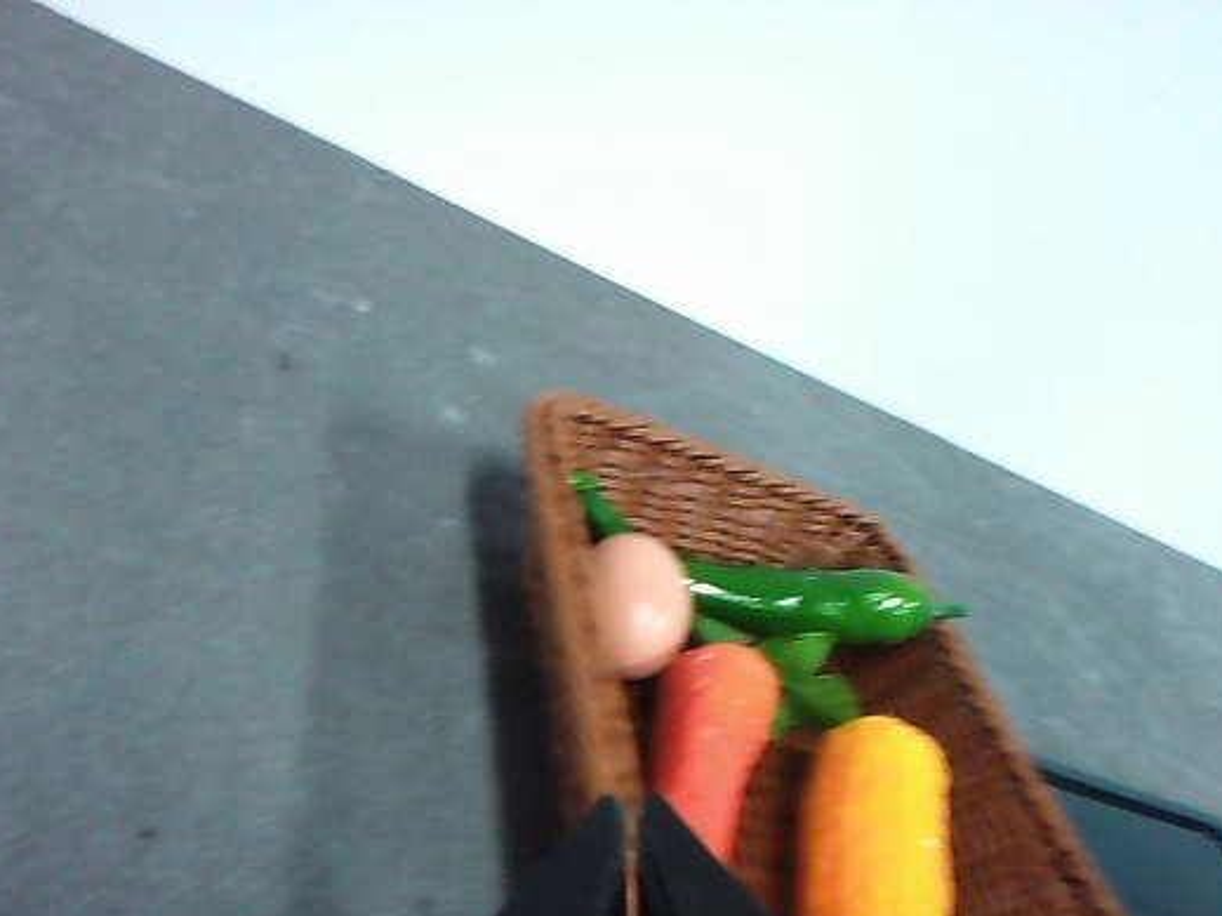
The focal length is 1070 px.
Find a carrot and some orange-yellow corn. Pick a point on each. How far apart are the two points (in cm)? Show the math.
Carrot: pixel (721, 688), depth ≈ 35.7 cm
Orange-yellow corn: pixel (874, 822), depth ≈ 33.8 cm
Offset across the image ≈ 6.2 cm
Depth offset = 35.7 - 33.8 = 1.9 cm
Distance = √(offset across the image² + depth offset²) = √(6.2² + 1.9²) = 6.5 cm
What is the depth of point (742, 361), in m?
0.78
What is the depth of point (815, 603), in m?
0.44
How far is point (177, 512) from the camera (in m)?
0.36
